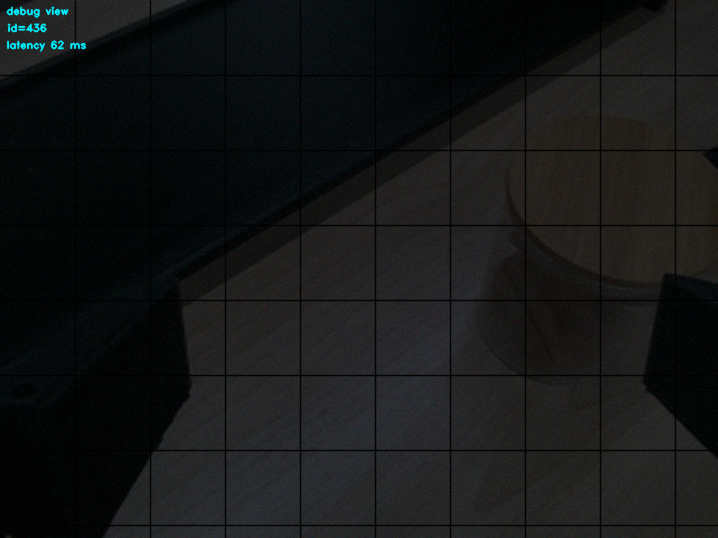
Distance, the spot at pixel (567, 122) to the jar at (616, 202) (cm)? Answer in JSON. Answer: {"answer_cm": 3.2}
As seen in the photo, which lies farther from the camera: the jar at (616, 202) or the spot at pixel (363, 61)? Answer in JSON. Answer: {"answer": "spot at pixel (363, 61)"}
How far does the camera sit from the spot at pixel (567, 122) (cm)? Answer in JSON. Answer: {"answer_cm": 15.5}
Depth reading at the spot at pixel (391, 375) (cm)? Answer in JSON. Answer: {"answer_cm": 19.5}
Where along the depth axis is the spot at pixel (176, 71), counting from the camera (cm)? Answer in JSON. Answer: {"answer_cm": 29.5}
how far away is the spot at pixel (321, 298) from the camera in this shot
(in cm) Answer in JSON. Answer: {"answer_cm": 21.6}
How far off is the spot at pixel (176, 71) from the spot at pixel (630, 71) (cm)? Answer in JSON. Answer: {"answer_cm": 26.4}
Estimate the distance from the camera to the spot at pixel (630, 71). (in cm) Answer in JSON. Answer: {"answer_cm": 29.1}
